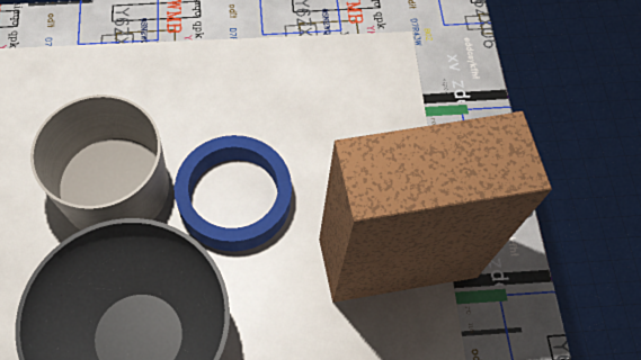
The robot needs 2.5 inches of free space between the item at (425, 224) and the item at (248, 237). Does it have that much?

No.

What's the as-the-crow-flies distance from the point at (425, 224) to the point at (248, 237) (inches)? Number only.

6.9

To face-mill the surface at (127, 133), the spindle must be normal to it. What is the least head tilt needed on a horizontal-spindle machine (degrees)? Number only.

3

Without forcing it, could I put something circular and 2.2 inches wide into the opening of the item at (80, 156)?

Yes.

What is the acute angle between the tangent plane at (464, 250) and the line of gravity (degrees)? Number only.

0

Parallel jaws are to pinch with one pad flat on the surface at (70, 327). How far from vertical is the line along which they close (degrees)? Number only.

49

